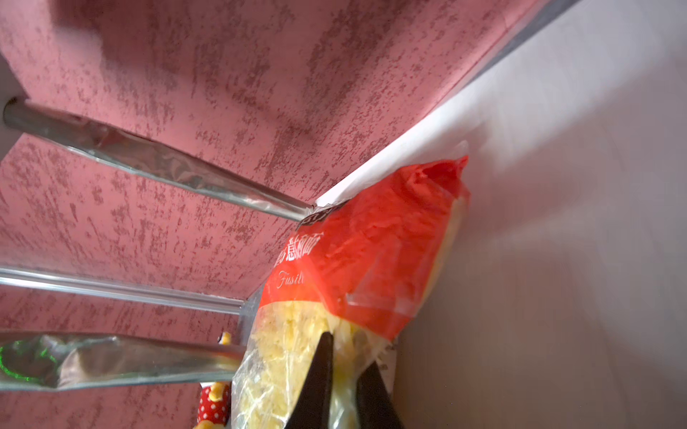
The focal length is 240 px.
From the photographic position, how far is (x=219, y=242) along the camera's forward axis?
53.1 cm

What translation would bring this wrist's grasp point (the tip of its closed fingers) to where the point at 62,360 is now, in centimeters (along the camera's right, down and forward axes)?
(-18.9, 4.8, 7.1)

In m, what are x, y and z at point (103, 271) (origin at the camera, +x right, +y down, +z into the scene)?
(-0.603, 0.152, 0.617)

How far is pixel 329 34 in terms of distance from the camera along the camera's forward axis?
9.32 inches

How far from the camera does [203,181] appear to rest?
9.96 inches

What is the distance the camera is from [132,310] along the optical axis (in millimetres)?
686

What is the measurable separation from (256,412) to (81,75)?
34.7cm

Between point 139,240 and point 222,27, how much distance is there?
0.48 meters

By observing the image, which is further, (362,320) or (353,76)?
(353,76)

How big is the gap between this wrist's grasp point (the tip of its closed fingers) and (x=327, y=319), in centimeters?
1.3

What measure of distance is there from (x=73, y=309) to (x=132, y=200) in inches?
18.72

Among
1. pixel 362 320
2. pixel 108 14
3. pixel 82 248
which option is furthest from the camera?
pixel 82 248

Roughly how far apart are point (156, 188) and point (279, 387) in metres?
0.39

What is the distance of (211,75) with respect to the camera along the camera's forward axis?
0.854ft

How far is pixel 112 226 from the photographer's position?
0.46 meters

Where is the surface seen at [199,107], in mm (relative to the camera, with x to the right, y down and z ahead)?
(-165, -112, 286)

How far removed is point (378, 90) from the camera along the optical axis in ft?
0.92

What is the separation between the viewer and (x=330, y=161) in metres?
0.36

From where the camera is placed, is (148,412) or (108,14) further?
(148,412)

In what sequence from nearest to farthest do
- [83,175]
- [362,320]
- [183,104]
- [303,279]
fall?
[362,320] < [303,279] < [183,104] < [83,175]

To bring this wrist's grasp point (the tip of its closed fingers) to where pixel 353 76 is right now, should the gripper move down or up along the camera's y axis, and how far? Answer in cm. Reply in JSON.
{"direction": "up", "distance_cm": 18.8}

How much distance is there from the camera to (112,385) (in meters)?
0.18

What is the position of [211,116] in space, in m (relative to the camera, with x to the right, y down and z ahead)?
(-0.157, -0.106, 0.297)

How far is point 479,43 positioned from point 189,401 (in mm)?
961

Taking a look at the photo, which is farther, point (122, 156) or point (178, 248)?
point (178, 248)

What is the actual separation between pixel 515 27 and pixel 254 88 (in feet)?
0.88

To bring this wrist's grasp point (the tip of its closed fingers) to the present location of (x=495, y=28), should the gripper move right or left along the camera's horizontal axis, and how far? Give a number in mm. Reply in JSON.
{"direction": "right", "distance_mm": 156}
